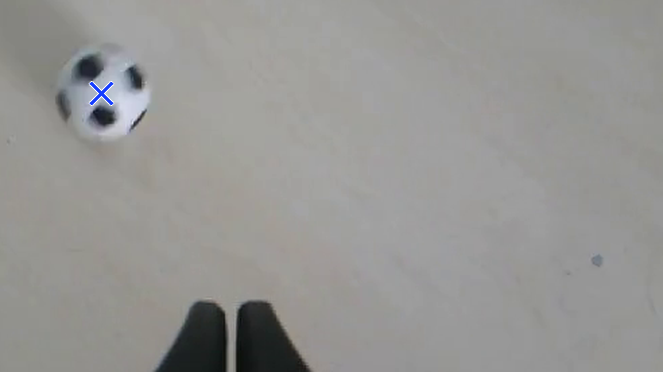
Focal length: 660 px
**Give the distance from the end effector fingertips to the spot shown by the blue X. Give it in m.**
0.164 m

